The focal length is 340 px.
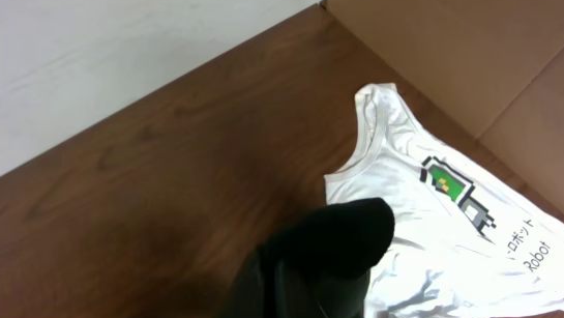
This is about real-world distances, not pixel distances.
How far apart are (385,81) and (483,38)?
18.9cm

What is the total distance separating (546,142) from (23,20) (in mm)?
736

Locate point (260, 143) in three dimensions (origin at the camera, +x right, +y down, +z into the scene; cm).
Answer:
(-3.9, -2.7, 59.0)

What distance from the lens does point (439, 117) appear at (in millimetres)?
600

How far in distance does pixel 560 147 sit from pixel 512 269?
0.589 feet

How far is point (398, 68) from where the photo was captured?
2.110ft

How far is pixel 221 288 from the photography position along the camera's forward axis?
19.14 inches

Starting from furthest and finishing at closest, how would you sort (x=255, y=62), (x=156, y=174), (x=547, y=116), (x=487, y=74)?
(x=255, y=62)
(x=156, y=174)
(x=487, y=74)
(x=547, y=116)

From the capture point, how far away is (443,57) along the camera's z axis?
545 millimetres

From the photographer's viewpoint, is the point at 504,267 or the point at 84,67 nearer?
the point at 504,267

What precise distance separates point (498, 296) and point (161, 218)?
50.1cm

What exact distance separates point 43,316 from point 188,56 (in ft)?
1.60

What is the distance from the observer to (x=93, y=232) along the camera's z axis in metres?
0.53

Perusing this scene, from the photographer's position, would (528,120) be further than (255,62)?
No

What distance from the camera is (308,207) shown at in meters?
0.54

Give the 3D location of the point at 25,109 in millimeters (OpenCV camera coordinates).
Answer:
(-413, -80, 519)

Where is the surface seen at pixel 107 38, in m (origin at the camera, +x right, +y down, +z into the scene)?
(-0.278, -0.190, 0.516)

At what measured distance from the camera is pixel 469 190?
0.53 meters

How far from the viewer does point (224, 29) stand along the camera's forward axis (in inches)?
25.35

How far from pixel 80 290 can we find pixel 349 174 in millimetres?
449

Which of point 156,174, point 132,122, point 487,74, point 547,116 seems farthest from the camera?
point 132,122

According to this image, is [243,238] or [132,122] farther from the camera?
[132,122]

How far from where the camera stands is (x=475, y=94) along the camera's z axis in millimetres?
533
